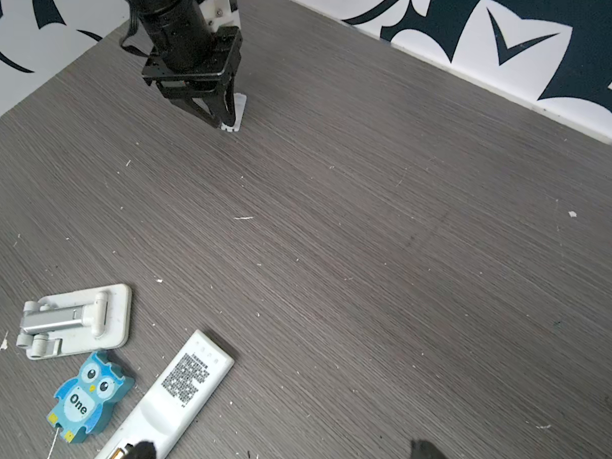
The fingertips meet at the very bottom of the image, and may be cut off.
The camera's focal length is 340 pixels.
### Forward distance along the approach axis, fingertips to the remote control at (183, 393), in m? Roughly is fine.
0.17 m.

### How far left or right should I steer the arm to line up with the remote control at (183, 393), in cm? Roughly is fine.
Just about 9 cm to the left.

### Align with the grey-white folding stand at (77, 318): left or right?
The answer is left.

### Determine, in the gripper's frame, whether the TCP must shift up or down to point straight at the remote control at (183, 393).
Go down.

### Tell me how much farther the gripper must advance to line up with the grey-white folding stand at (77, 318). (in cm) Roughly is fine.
The grey-white folding stand at (77, 318): 23 cm.

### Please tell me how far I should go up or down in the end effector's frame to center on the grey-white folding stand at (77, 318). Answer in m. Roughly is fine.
It's 0.12 m down in the gripper's frame.

